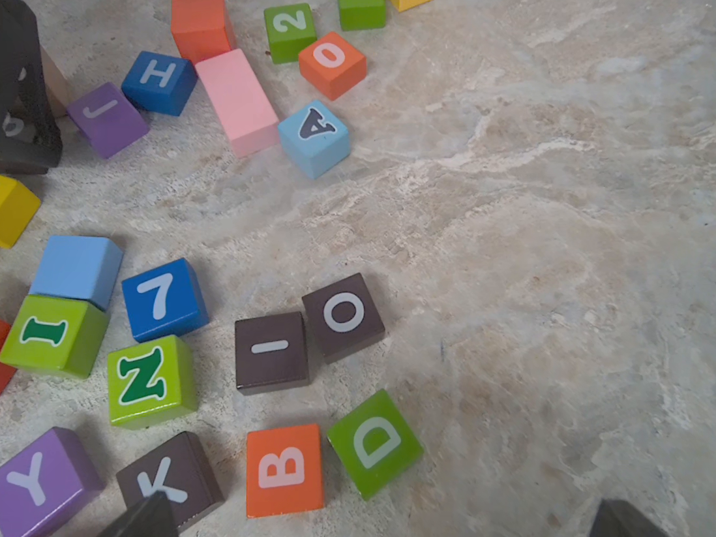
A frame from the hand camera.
Query: So in this frame, is the pink block at (x=240, y=102) off to the right or the left of the gripper?
[a] right [b] left
Result: b
Query: which vertical way in the frame should the gripper move to stay clear of the pink block at (x=240, y=102)?
[a] down [b] up
Result: a
Query: Does a forward translation of 0.38 m leave the gripper's fingertips short of the point level with the pink block at (x=240, y=102)?
[a] Yes [b] No
Result: b
